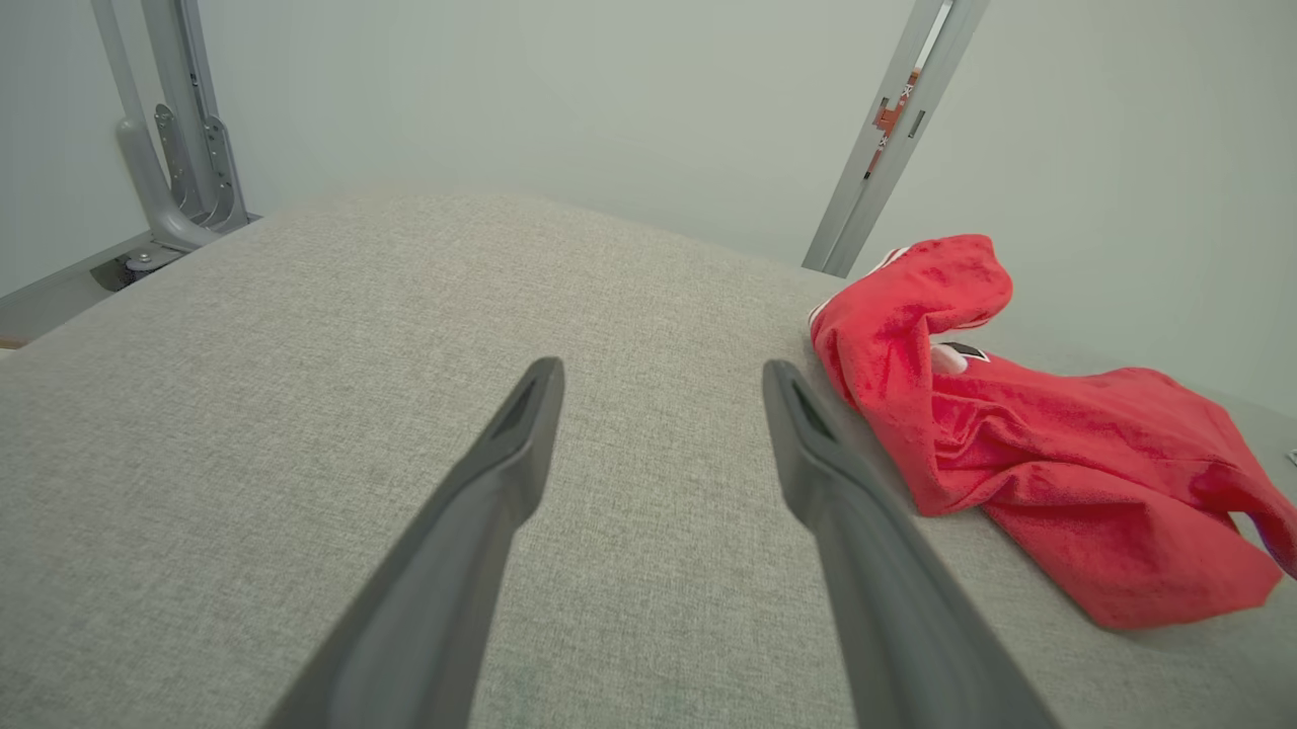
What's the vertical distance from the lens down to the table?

It's 18.9 centimeters up.

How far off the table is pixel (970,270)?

Its height is 7.8 centimeters.

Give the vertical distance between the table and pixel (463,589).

It's 12.1 centimeters up.

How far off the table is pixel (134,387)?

Its height is 0.0 centimeters.

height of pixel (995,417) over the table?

It's 4.1 centimeters up.

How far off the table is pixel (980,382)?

It's 4.2 centimeters up.

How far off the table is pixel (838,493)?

Its height is 13.3 centimeters.

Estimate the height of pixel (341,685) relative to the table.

Its height is 12.4 centimeters.

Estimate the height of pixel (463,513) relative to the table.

Its height is 12.2 centimeters.

